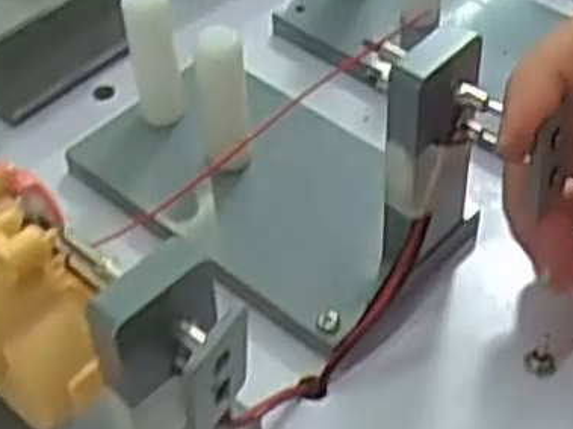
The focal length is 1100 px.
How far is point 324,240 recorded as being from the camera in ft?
1.291

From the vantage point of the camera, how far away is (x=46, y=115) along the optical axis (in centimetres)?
39.1

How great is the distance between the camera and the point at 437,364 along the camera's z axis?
0.314 m

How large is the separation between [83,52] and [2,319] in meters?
0.187

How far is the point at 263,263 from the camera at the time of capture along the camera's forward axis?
0.407 m

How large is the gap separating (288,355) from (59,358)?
8.6 cm

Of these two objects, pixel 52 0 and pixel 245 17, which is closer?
pixel 52 0

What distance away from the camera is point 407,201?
0.302 m

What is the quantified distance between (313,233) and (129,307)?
0.568 feet

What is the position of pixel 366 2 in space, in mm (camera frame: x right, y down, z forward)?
(31, -81, 417)

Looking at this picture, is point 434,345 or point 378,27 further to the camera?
point 378,27

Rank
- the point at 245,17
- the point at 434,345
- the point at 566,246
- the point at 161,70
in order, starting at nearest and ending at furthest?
the point at 566,246
the point at 434,345
the point at 161,70
the point at 245,17

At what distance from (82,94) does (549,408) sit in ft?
0.652

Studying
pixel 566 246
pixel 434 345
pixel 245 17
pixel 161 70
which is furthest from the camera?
pixel 245 17

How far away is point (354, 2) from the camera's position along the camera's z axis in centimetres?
41.5

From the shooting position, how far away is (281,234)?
399 millimetres

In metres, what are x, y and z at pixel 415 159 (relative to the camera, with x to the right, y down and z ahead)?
(0.034, -0.015, 0.293)

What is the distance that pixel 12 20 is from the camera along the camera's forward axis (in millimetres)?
374

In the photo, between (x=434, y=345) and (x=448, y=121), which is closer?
(x=448, y=121)

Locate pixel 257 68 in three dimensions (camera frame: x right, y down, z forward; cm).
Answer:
(-1.1, -5.6, 42.1)

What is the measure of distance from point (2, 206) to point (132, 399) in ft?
0.174

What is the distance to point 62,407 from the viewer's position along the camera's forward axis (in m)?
0.253
